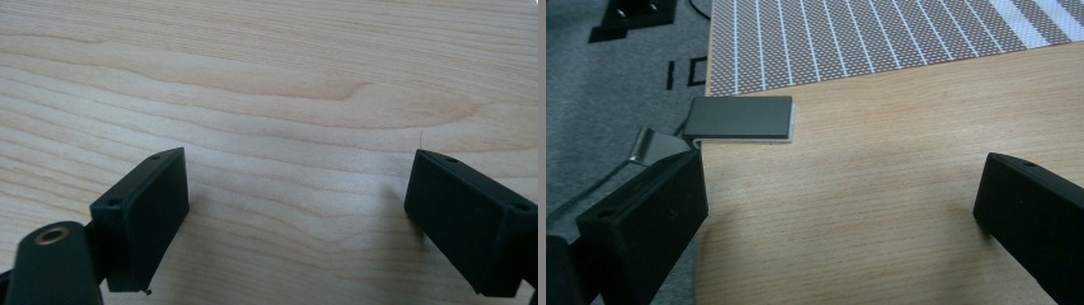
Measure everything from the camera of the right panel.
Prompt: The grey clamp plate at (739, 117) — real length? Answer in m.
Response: 0.046 m end to end.

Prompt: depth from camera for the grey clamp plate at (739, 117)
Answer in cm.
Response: Roughly 11.6 cm from the viewpoint.

